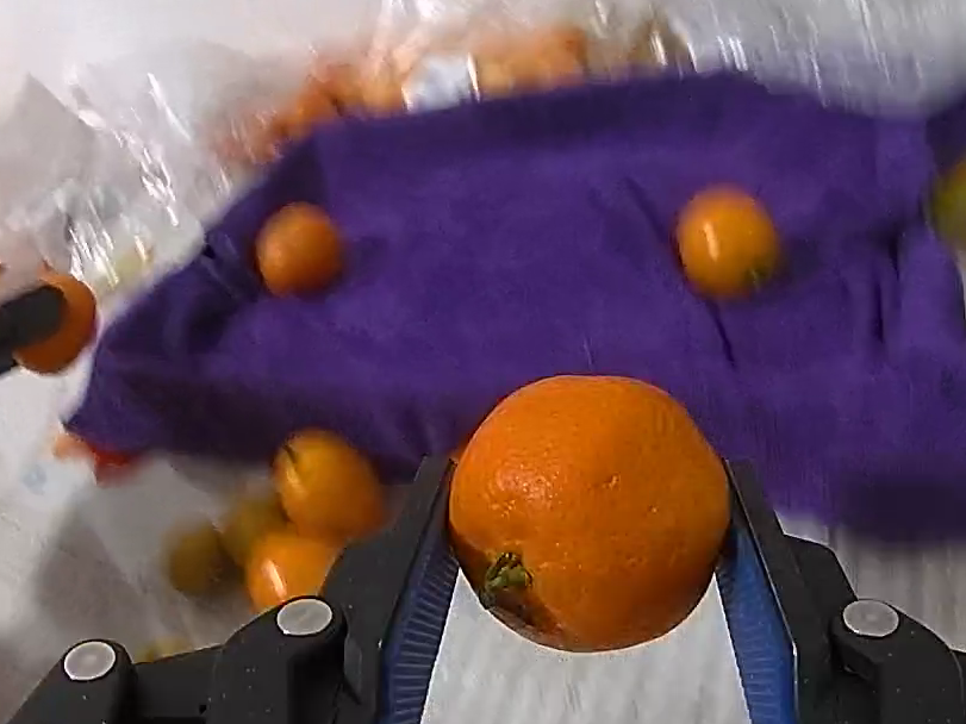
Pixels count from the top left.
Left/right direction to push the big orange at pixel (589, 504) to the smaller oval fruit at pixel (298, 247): left.
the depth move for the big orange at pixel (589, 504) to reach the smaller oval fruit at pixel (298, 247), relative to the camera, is farther
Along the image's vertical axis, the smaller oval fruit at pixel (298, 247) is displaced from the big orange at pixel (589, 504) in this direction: up.
